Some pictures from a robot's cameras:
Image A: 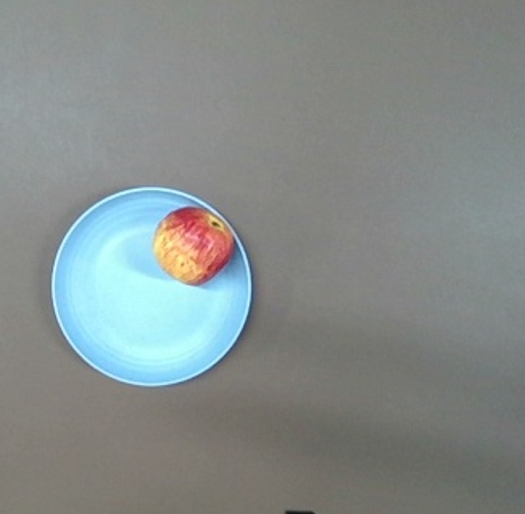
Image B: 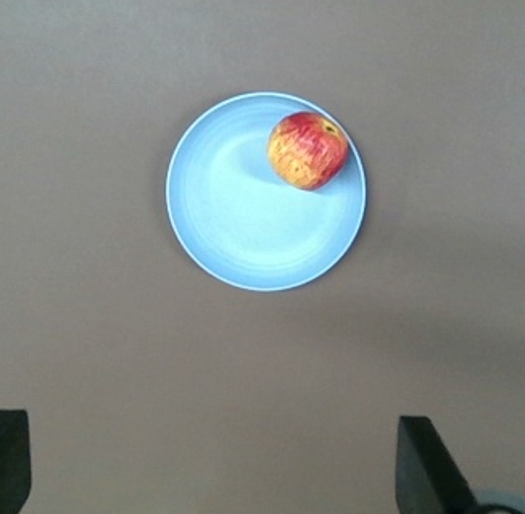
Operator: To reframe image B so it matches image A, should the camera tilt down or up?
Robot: up
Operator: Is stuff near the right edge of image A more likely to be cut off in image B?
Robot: yes
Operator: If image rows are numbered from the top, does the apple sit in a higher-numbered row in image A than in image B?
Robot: yes
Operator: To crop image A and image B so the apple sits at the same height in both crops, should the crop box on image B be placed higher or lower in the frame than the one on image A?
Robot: higher
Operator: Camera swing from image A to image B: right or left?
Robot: left
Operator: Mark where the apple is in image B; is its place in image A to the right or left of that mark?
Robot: left
